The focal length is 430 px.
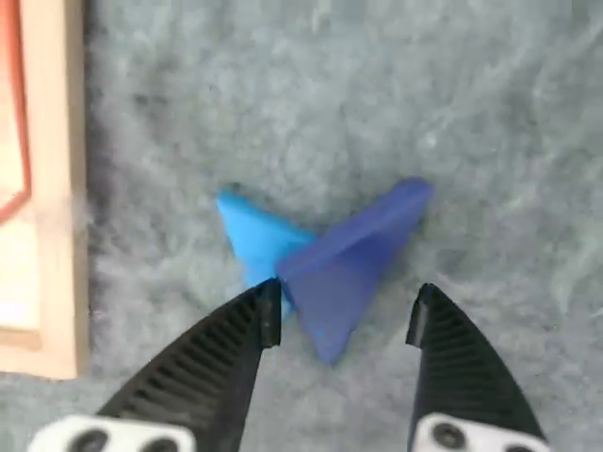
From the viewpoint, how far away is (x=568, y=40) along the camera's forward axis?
10.4cm

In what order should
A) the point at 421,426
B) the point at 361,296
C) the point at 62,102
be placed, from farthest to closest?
the point at 361,296 → the point at 62,102 → the point at 421,426

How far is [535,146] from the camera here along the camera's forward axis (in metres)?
0.114

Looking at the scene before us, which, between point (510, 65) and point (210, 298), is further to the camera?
point (210, 298)

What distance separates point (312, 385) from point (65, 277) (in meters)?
0.084

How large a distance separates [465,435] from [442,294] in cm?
4.6

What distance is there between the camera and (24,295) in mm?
129

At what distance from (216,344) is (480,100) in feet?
0.291

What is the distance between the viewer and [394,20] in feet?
0.338

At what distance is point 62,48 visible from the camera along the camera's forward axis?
97 mm

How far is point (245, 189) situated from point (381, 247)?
4.1 cm

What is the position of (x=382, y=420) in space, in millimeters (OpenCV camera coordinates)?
(30, 70, 151)

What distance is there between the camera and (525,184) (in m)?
0.118

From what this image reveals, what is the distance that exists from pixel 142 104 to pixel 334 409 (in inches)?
4.53

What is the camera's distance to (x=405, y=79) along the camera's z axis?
0.108 meters

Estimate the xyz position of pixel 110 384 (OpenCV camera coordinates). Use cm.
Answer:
(-6.3, 5.6, 14.6)

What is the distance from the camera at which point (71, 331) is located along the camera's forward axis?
127 millimetres

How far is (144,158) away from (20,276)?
53 millimetres

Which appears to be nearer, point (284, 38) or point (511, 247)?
point (284, 38)

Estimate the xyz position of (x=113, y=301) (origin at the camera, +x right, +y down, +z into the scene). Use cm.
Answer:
(-5.7, 2.5, 13.3)

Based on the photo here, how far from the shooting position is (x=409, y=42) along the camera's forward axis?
105 millimetres

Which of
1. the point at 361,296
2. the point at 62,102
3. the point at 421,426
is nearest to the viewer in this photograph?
the point at 421,426

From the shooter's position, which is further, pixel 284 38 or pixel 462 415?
pixel 284 38
